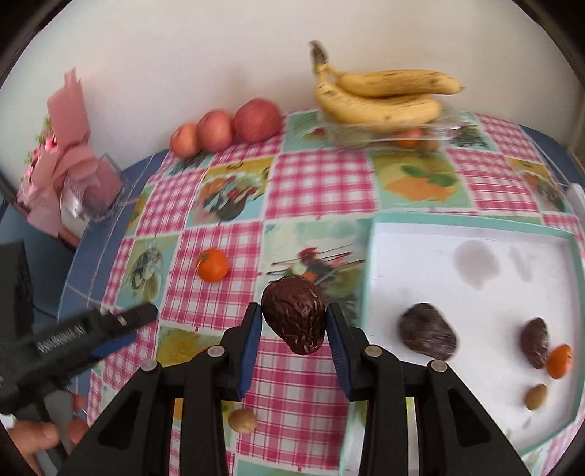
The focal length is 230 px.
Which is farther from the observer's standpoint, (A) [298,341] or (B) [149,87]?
(B) [149,87]

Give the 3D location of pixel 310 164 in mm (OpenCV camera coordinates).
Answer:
(24, -110, 267)

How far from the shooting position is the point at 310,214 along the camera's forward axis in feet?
0.752

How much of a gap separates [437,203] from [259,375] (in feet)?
0.782

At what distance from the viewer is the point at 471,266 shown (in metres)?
0.158

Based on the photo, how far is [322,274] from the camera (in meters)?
0.201

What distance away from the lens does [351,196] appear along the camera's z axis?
22.4 cm

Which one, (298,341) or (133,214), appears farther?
(133,214)

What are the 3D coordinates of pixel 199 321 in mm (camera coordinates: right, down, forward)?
(-95, 72, 210)

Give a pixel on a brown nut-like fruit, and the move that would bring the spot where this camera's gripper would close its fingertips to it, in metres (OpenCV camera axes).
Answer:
(242, 421), offset (-0.040, 0.099, 0.010)

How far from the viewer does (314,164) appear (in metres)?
0.265

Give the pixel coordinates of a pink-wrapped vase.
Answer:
(79, 176)

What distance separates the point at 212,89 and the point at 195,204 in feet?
0.769

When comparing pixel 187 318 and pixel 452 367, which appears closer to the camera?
pixel 452 367

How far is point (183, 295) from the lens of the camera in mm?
230

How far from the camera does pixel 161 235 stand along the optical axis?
28.5 centimetres

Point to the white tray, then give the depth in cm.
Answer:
[472,293], 14.8 cm

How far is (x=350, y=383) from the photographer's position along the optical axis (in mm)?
65

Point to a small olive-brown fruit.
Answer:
(536, 396)

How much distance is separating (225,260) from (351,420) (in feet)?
0.590

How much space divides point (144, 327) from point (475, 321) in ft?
1.149

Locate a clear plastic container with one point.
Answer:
(395, 134)

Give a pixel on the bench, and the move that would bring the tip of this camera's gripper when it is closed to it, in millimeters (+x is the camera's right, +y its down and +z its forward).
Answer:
(318,183), offset (30, -113, 116)
